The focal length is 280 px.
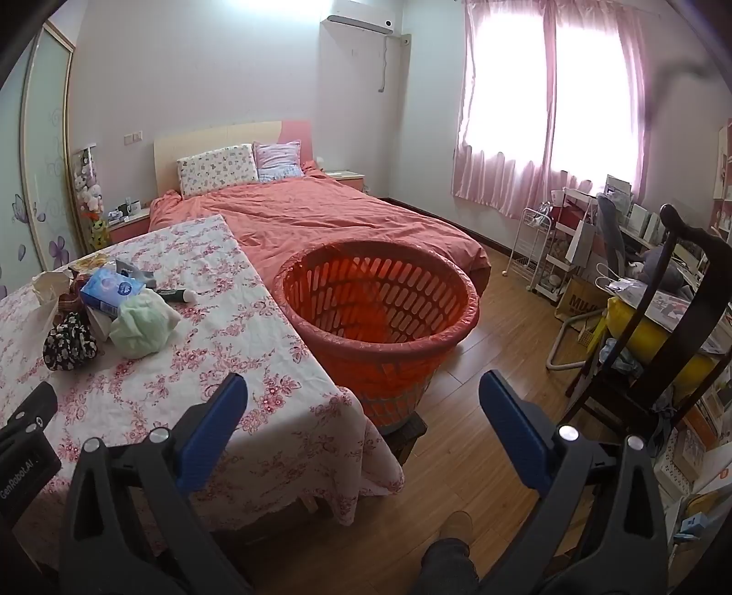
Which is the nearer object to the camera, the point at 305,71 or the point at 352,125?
the point at 305,71

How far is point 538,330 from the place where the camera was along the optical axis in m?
1.469

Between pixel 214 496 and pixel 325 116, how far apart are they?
310.6 cm

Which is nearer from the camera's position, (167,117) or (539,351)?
(539,351)

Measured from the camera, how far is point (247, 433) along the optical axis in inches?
6.90

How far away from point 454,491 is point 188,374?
2.970 feet

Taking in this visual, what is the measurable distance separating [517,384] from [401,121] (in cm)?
306.0

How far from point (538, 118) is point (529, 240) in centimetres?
107.8

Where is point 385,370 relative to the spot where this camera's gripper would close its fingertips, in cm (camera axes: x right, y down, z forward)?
(2.1, 3.9, 15.8)

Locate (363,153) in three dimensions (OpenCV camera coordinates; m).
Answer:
(-0.010, -1.691, 2.965)

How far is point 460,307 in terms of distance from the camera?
388mm

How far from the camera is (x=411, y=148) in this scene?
2.906 meters

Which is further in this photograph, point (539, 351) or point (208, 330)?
point (539, 351)

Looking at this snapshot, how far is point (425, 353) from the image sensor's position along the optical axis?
28.2 cm

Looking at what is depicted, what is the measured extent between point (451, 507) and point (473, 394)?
51.6 centimetres

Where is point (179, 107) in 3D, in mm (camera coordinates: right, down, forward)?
(-1599, -1655, 1597)

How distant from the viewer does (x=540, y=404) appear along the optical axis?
1020 mm

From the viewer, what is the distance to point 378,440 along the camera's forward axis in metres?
0.254

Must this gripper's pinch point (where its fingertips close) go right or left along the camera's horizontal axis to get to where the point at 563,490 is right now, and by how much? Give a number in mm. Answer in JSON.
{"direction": "right", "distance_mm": 45}

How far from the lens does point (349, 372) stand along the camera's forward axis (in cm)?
30.0

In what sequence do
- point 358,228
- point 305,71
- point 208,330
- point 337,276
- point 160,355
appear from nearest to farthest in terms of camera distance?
1. point 160,355
2. point 208,330
3. point 337,276
4. point 358,228
5. point 305,71

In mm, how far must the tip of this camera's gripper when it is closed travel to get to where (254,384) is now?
131

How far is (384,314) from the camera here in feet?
1.827

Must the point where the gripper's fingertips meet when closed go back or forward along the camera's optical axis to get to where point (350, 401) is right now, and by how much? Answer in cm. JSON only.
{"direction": "forward", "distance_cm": 9.0}

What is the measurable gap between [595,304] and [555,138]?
4.339 feet

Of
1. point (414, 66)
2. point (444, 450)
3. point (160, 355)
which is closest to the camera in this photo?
point (160, 355)

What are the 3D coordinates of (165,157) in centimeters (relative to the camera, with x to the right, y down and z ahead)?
(-167.5, -119.4, 170.0)
